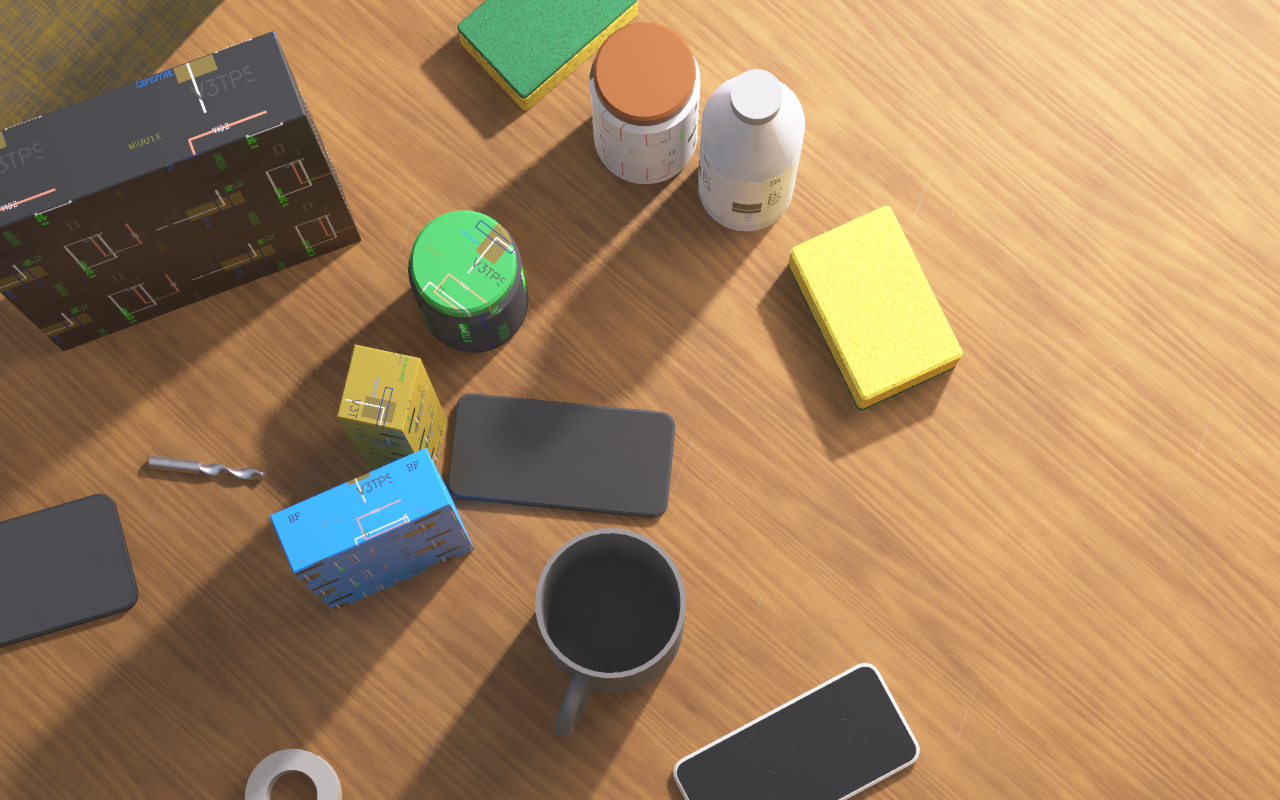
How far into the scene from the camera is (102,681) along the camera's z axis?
64.57 inches

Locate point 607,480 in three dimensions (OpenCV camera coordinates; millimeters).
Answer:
(-21, 51, 1654)

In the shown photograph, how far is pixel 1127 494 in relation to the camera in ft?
5.440

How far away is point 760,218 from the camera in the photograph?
1.665m

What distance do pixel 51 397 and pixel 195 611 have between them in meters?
0.169

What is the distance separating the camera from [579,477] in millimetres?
1654

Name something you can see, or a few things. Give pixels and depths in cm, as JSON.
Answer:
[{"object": "sponge", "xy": [874, 308], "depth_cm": 164.3}, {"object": "phone", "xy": [561, 455], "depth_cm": 165.7}]

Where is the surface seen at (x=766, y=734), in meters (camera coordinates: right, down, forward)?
(0.079, 0.209, 1.622)

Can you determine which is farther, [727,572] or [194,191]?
[727,572]

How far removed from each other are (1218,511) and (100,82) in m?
1.365

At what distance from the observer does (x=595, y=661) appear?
5.368 ft

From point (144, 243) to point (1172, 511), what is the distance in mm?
663

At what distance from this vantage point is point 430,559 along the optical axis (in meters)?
1.617

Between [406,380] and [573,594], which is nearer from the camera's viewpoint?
[406,380]

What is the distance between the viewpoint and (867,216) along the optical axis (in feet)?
5.427

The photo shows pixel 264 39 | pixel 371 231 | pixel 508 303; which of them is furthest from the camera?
pixel 371 231

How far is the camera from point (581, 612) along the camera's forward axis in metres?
1.642

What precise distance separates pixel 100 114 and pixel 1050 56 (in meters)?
0.639
